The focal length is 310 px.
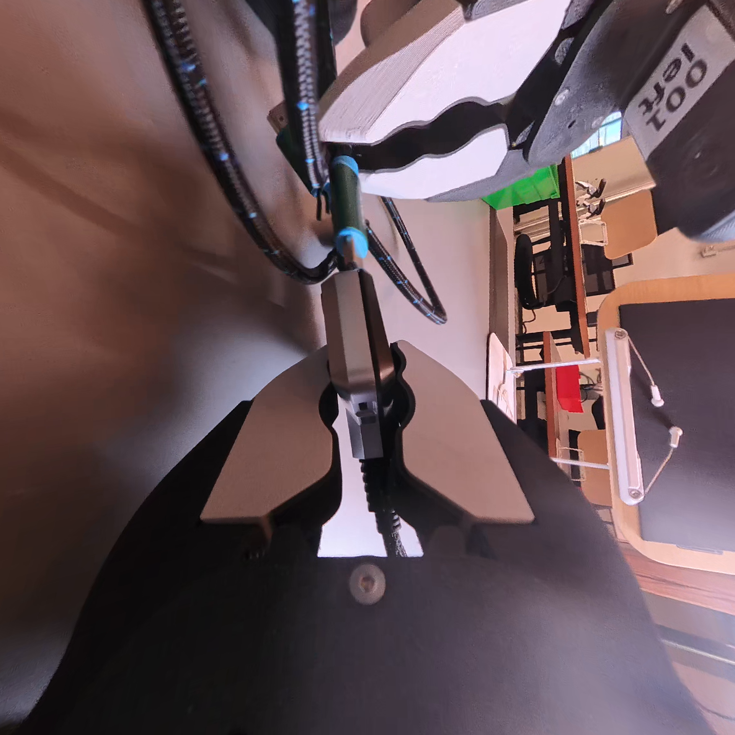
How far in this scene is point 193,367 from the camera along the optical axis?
0.401 feet

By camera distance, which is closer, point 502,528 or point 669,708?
point 669,708

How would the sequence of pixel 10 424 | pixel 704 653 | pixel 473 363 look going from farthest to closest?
pixel 704 653 > pixel 473 363 > pixel 10 424

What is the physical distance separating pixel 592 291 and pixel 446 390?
3040mm

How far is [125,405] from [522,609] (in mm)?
122

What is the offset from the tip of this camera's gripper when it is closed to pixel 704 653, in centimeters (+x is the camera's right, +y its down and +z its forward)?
(107.6, 92.1, 83.9)

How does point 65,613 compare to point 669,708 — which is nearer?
point 669,708

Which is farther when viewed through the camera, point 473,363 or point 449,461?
point 473,363

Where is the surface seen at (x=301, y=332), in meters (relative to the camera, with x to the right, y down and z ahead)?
(-0.036, -0.019, 0.169)

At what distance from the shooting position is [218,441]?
0.08 meters

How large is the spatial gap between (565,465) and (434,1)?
1.84 metres

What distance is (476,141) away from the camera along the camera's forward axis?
129 mm

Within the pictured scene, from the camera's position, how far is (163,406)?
11.3 cm

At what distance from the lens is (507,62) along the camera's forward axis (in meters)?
0.11

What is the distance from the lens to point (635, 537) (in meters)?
0.36

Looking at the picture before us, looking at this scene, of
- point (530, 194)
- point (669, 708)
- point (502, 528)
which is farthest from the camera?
point (530, 194)

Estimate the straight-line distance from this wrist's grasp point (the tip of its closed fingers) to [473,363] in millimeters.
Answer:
303

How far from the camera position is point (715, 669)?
1.05m

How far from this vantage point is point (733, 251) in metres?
3.54

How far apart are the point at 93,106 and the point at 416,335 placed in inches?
9.17

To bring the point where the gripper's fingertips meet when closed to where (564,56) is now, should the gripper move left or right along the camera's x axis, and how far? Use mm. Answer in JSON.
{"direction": "right", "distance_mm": 74}

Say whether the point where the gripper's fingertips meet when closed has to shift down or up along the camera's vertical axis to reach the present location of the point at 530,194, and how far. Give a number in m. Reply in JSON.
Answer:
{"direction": "up", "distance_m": 0.272}

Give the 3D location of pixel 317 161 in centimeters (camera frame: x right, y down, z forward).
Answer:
(-1.6, -6.6, 9.9)

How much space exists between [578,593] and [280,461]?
0.06 m

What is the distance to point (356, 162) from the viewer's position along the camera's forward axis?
11.2 centimetres

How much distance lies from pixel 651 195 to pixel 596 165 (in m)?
3.41

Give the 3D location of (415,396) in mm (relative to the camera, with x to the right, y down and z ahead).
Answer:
(15, 9, 96)
